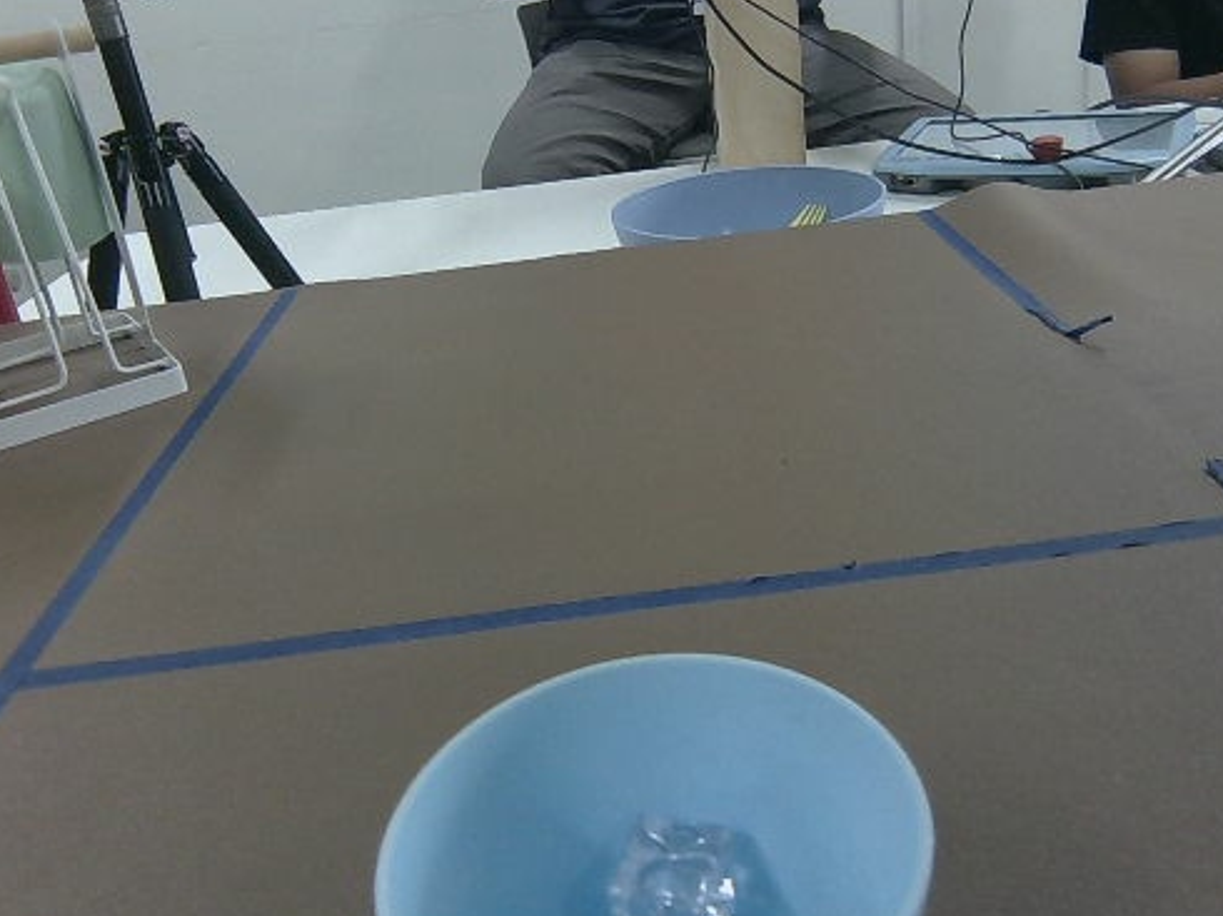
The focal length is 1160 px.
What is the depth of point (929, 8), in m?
2.512
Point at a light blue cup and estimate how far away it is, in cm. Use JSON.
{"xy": [510, 827], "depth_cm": 18.6}
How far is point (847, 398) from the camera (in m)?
0.489
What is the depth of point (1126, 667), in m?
0.313
